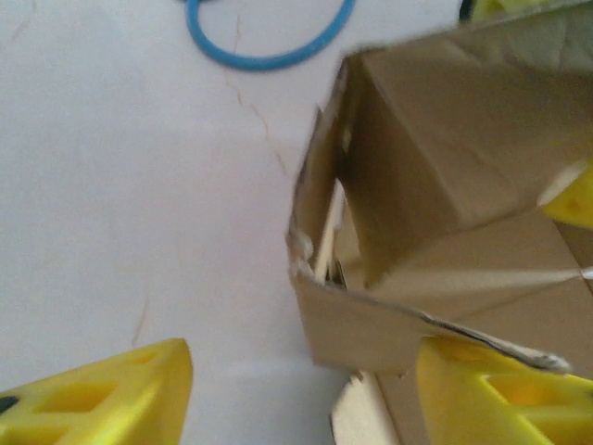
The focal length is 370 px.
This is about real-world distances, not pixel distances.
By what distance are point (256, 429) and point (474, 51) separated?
19.4 cm

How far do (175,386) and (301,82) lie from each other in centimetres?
23.5

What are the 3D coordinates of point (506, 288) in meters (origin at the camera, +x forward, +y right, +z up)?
(0.212, 0.122, -0.039)

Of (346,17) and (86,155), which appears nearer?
(86,155)

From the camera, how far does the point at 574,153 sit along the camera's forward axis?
0.088 meters

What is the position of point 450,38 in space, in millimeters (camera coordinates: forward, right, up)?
(92, 39, 47)

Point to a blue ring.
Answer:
(269,37)

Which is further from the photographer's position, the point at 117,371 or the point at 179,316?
the point at 179,316

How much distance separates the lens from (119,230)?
0.229m

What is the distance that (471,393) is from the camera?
0.065 m

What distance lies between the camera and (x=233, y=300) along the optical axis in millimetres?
214

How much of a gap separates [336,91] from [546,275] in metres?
0.195

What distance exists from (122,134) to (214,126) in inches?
2.52

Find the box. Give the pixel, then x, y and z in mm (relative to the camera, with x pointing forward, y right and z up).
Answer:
[445, 185], at (82, 33, 8)

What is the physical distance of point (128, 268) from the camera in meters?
0.220

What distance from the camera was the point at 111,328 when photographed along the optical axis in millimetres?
208

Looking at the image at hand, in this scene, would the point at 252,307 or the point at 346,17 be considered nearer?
the point at 252,307

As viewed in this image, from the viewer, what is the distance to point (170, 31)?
0.937 ft

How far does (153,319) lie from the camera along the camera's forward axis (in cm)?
21.0
